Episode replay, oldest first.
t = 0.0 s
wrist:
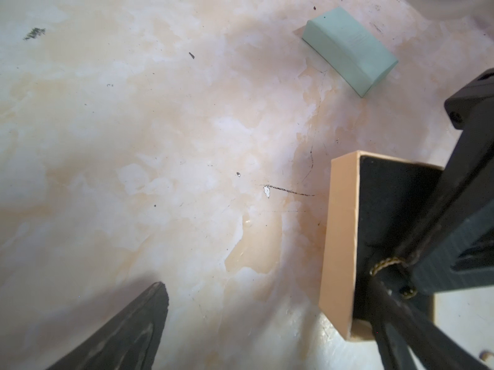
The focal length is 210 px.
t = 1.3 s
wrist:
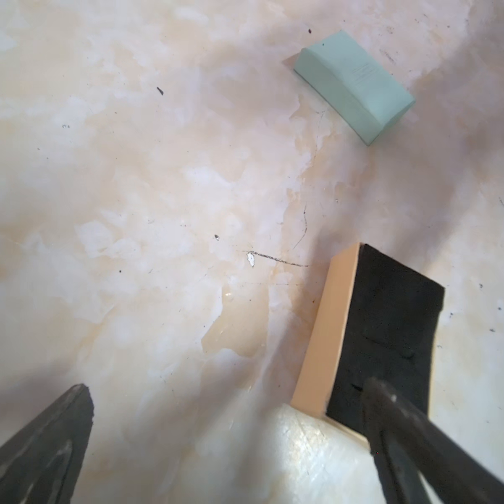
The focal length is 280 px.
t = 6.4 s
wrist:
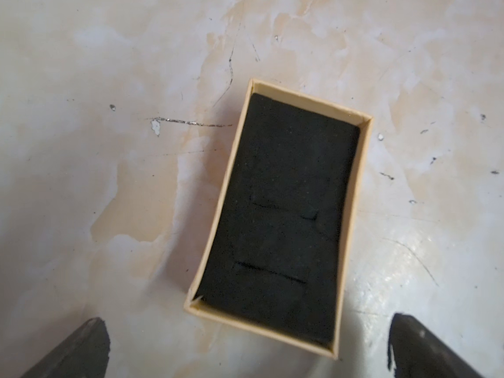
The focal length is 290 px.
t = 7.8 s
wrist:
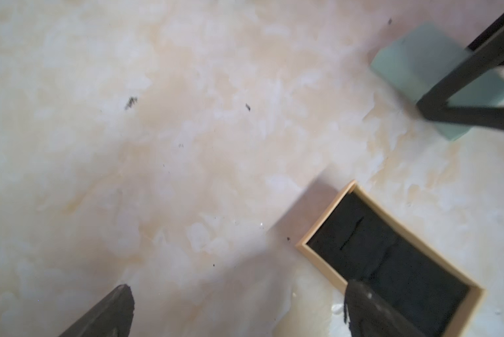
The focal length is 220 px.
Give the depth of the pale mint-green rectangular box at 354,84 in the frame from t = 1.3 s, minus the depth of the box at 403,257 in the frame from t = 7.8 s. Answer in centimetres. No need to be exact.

8

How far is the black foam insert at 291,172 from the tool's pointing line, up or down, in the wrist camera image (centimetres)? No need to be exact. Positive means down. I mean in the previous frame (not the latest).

-4

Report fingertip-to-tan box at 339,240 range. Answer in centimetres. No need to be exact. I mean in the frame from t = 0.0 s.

4

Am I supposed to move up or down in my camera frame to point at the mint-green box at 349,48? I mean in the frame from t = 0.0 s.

up

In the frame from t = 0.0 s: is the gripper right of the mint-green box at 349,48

No

